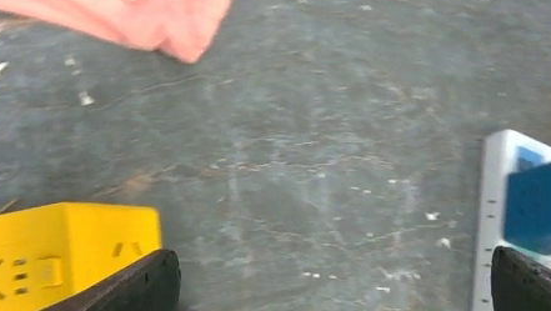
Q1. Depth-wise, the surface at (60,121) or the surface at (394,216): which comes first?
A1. The surface at (60,121).

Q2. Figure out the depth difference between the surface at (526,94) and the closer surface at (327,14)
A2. 8.4 cm.

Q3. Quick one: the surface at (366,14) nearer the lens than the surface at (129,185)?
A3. No.

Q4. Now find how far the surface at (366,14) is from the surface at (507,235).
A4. 21.3 cm.

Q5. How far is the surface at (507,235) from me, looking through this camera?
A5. 41.2 cm.

